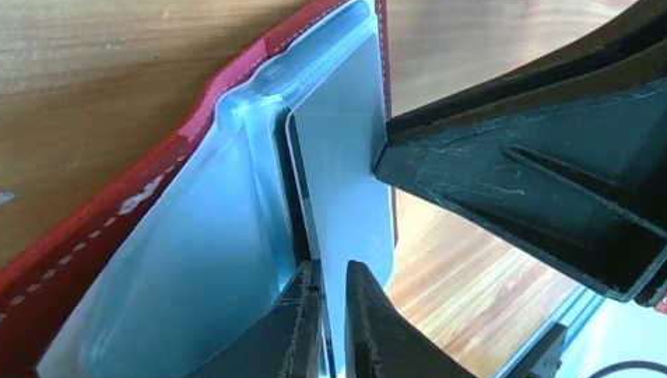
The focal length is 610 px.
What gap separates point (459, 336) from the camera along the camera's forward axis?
0.333m

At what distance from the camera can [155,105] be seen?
0.132m

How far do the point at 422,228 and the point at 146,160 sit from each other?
152 millimetres

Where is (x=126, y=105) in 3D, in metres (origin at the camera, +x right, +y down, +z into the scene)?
(-0.043, -0.017, 0.126)

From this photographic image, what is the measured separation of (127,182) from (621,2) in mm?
367

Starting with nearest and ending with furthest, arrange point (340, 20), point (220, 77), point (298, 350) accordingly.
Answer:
1. point (298, 350)
2. point (220, 77)
3. point (340, 20)

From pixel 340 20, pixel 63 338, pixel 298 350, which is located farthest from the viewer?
pixel 340 20

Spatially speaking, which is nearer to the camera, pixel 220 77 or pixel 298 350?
pixel 298 350

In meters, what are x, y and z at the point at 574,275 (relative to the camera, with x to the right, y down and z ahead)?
(0.068, 0.024, 0.169)

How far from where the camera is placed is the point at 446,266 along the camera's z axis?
28.8 centimetres

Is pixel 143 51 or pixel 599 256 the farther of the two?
pixel 599 256

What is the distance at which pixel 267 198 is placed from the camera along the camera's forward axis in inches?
5.71

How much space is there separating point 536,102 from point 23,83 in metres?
0.119

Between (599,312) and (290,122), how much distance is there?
1.974 feet

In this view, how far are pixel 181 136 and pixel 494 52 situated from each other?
0.564 ft

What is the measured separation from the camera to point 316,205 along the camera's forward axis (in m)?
0.156

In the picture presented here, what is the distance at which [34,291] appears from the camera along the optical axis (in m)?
0.107

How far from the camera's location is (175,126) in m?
0.136

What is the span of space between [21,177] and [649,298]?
15.6cm

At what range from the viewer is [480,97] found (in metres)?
0.174

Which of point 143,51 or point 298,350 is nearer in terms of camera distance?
point 298,350

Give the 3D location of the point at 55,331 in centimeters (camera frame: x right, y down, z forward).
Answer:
(-5.1, 2.6, 11.1)

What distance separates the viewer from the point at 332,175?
160 mm
